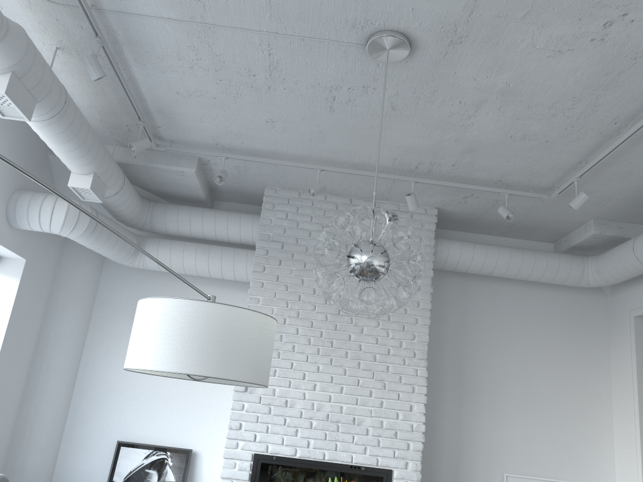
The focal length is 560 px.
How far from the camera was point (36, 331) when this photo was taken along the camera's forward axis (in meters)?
5.01

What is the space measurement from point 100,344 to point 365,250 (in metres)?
3.70

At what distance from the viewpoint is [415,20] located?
2.92m

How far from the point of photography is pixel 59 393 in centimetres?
507

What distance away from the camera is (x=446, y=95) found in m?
3.54

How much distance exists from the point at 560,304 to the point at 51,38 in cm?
510

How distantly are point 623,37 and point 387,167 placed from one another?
2093mm

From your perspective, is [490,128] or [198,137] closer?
[490,128]

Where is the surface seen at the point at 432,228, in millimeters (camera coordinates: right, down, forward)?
(1055, -122, 5269)

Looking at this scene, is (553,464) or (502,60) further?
(553,464)

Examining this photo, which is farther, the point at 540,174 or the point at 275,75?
the point at 540,174

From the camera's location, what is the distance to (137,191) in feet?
17.7

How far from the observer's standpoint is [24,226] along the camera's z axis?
434 centimetres

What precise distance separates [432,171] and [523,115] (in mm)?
1072

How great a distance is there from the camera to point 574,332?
5.66 meters

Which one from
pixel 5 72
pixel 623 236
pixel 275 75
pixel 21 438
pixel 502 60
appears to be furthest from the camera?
pixel 623 236

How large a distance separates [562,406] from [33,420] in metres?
4.92

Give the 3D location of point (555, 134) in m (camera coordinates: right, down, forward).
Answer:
(1.61, -0.73, 3.84)

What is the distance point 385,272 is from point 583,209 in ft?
10.2

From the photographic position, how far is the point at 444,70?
3298mm

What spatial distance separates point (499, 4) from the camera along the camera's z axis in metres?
2.74

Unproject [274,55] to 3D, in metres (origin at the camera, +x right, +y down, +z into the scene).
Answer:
(-0.29, -1.12, 3.35)

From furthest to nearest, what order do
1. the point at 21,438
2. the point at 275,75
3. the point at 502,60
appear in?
the point at 21,438 > the point at 275,75 > the point at 502,60
